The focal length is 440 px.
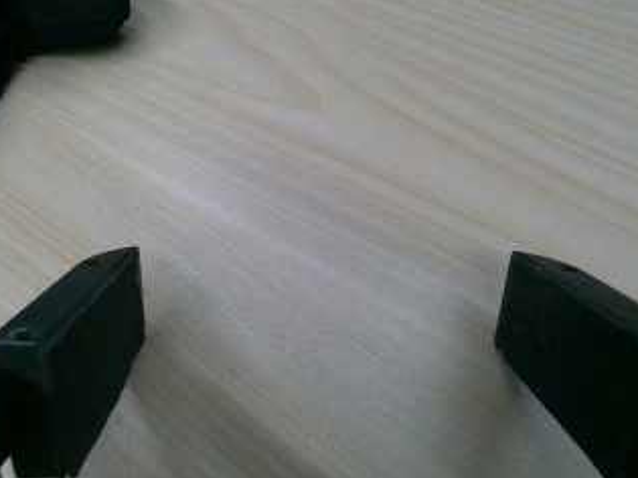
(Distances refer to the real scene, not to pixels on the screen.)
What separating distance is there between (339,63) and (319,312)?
0.087m

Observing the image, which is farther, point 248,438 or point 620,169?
point 620,169

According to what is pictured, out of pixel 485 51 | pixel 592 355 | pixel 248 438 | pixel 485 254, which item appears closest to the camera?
pixel 592 355

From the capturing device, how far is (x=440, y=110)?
0.463ft

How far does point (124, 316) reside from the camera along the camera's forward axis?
0.076 meters

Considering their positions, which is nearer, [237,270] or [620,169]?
[237,270]

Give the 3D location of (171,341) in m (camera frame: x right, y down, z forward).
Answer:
(-0.034, 0.024, 0.099)

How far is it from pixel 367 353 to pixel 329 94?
82mm

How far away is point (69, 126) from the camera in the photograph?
126 millimetres

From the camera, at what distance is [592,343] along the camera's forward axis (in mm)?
70

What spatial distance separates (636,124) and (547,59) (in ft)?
0.114

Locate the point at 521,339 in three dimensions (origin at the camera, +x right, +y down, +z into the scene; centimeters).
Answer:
(3.7, 1.9, 8.6)

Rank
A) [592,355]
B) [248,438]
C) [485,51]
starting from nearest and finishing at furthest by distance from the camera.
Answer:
1. [592,355]
2. [248,438]
3. [485,51]

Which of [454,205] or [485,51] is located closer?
[454,205]

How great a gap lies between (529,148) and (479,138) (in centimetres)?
1.5

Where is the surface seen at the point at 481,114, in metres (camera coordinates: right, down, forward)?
(0.050, -0.039, 0.142)

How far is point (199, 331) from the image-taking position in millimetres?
101

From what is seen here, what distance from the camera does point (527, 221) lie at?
0.124 metres

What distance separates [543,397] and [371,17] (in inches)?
5.35

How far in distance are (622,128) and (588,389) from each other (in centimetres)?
10.5

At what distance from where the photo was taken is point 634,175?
5.29 inches

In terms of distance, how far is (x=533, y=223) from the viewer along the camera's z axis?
12.4cm

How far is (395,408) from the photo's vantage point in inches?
3.85
